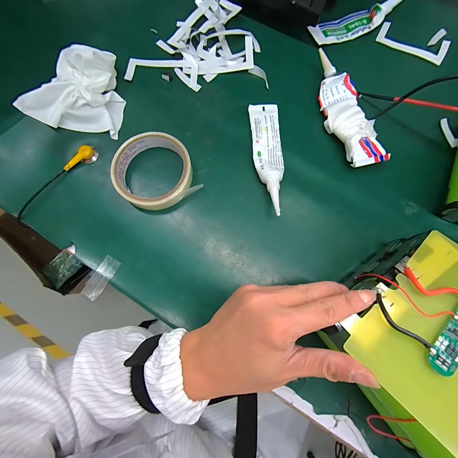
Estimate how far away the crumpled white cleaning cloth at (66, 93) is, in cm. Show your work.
Opposite edges: (12, 102), (122, 124)
Physical span ≈ 14.2 cm
Apparent span = √((122 - 12)² + (124 - 102)²) = 112 px
Focal length ≈ 220 px
Depth = focal length × physical span / apparent span = 220 × 14.2 / 112 = 27.9 cm
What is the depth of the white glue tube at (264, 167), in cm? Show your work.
Opposite edges: (264, 104), (276, 215)
Physical span ≈ 13.8 cm
Apparent span = √((276 - 264)² + (215 - 104)²) = 112 px
Depth = focal length × physical span / apparent span = 220 × 13.8 / 112 = 27.1 cm
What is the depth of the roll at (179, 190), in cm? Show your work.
Opposite edges: (113, 187), (188, 152)
Physical span ≈ 9.9 cm
Apparent span = √((188 - 113)² + (187 - 152)²) = 83 px
Depth = focal length × physical span / apparent span = 220 × 9.9 / 83 = 26.2 cm
